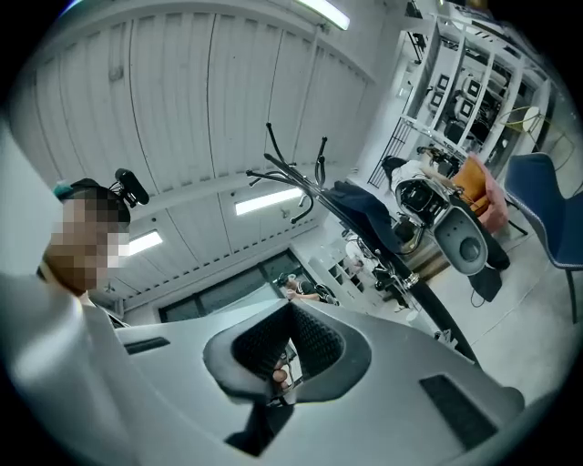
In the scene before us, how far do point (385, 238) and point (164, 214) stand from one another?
2.156 m

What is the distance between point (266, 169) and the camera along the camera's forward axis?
1959mm

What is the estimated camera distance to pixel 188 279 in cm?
237.8

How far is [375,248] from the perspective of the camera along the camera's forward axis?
333mm

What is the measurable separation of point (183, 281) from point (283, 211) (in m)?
2.508

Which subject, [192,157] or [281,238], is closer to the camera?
[192,157]

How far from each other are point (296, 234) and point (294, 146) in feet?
7.406

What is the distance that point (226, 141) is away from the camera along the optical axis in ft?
4.358

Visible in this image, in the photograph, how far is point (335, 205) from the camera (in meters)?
0.406

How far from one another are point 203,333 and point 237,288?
11.001 ft

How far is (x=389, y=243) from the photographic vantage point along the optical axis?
0.295 metres

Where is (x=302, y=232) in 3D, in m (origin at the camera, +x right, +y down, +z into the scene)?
(0.332, 0.024, 3.830)

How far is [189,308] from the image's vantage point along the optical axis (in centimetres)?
238.3

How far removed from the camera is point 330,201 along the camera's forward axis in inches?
16.27

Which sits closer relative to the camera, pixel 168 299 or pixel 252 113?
pixel 252 113

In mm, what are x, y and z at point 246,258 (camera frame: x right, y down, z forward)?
(-1006, 616, 2996)

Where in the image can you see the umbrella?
(365,218)

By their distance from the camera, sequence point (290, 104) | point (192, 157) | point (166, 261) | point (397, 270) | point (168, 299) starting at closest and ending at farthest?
point (397, 270)
point (192, 157)
point (290, 104)
point (166, 261)
point (168, 299)
